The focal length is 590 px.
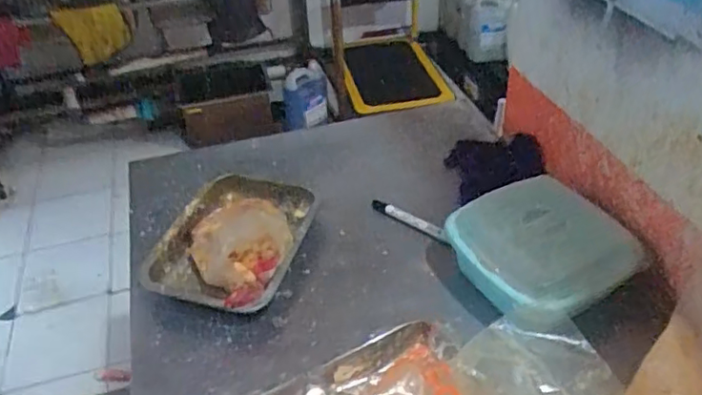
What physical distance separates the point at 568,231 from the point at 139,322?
572 millimetres

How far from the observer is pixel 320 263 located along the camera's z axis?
34.02 inches

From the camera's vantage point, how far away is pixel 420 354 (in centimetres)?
71.8

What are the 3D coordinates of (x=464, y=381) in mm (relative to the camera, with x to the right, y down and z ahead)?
(123, 199, 634)

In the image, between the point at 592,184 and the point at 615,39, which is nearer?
the point at 615,39

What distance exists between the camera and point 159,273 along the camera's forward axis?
822mm

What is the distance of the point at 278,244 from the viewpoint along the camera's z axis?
0.813m

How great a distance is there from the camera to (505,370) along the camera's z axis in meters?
0.632

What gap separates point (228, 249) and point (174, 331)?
13.0 centimetres

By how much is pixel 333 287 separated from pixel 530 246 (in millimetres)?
281

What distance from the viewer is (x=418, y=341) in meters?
0.717

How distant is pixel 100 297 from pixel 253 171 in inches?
45.50

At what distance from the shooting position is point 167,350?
2.518ft

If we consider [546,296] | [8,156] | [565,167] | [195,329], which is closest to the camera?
[546,296]

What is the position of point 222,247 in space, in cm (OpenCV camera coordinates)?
(-17.4, 6.8, 79.6)

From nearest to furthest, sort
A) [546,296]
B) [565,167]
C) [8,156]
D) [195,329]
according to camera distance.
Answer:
[546,296] → [195,329] → [565,167] → [8,156]

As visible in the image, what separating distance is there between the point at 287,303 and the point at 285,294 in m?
0.030

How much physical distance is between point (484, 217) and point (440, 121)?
0.497 metres

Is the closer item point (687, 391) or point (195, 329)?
point (687, 391)

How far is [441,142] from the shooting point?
1264 millimetres

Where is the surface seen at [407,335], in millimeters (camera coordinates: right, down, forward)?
(69, 168, 714)

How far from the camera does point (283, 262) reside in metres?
0.791
